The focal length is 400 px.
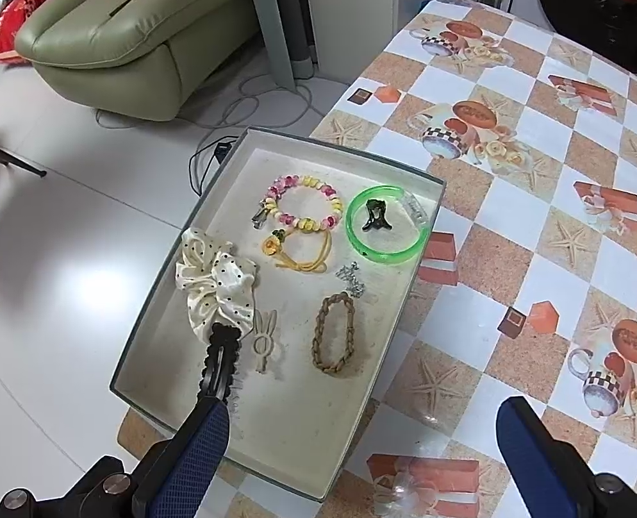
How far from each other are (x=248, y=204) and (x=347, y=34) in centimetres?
89.5

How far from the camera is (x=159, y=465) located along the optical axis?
81 millimetres

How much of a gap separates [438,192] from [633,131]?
0.321 meters

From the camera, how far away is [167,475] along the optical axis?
78 millimetres

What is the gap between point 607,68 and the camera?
42.0 centimetres

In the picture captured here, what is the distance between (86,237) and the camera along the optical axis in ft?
3.712

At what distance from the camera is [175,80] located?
3.066ft

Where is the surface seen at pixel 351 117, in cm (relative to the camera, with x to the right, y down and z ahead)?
(3.4, -16.0, 42.6)

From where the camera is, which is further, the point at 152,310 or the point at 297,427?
the point at 152,310

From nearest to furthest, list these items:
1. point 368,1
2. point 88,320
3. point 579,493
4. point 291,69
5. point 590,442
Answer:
point 579,493 < point 590,442 < point 368,1 < point 88,320 < point 291,69

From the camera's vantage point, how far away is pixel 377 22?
94.0 centimetres

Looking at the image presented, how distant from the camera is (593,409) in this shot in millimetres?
270

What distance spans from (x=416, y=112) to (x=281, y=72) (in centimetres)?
89.7

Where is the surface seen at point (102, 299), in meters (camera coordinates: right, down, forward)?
(-0.638, 0.103, 1.034)

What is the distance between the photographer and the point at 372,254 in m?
0.340

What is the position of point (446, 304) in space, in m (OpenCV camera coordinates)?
(0.112, 0.039, 0.331)

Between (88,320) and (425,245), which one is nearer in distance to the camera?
(425,245)

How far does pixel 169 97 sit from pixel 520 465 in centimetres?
113.7

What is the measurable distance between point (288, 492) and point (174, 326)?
0.591ft

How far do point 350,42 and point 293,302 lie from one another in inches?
39.11

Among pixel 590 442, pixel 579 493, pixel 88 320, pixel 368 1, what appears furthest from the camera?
pixel 88 320

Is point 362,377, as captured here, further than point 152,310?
No

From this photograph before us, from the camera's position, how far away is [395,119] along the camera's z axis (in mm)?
419
